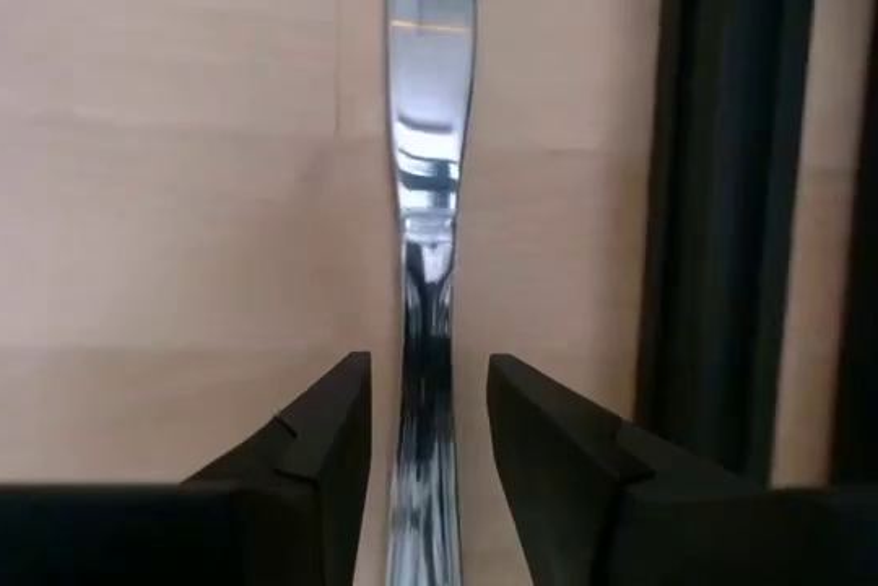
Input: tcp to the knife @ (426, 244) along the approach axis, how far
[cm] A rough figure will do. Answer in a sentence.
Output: The forward offset of the knife @ (426, 244) from the gripper's fingertips along the approach axis is 2 cm.
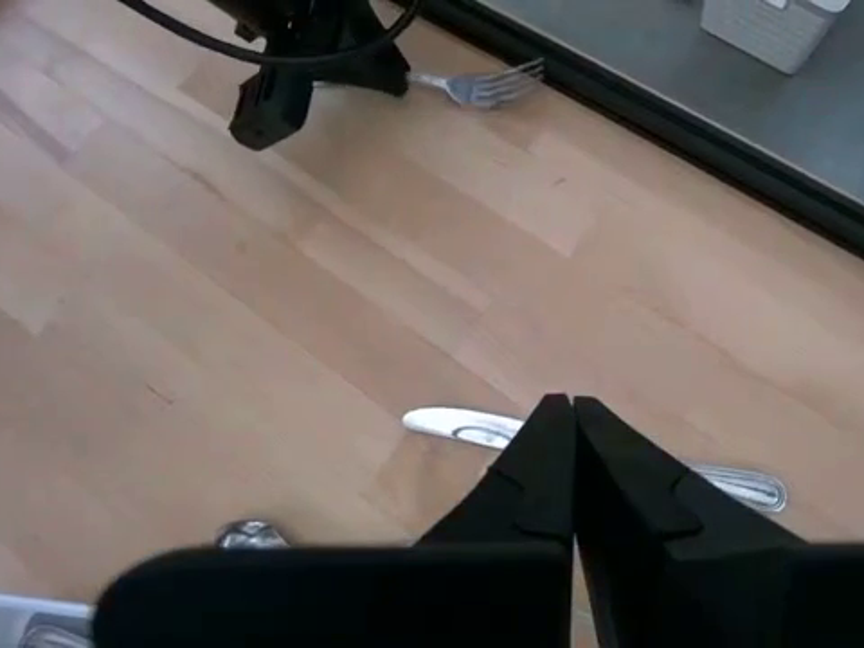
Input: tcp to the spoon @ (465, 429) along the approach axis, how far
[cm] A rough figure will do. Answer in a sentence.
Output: The forward offset of the spoon @ (465, 429) from the gripper's fingertips along the approach axis is 20 cm.
